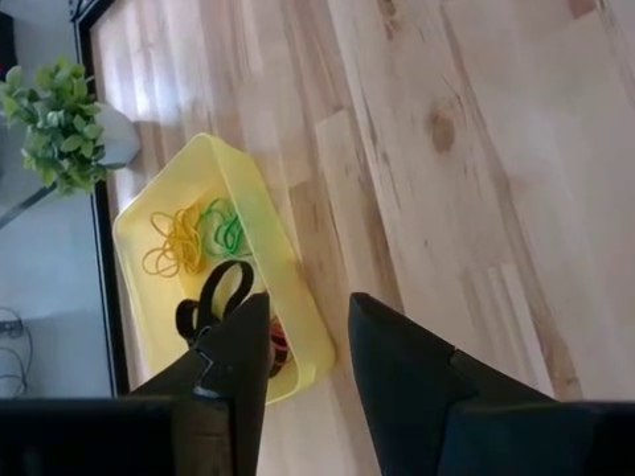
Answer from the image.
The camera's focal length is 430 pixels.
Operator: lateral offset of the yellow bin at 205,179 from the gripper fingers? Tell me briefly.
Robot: About 9.2 centimeters left, I think.
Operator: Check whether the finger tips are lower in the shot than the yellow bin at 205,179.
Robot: Yes.
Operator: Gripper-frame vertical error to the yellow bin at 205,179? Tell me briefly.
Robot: It's 4.1 centimeters down in the gripper's frame.
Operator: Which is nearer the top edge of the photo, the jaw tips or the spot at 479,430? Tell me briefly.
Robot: The jaw tips are nearer the top of the photo than the spot at 479,430.
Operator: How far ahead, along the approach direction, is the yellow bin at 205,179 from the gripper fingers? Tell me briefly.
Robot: Around 37.4 centimeters forward.
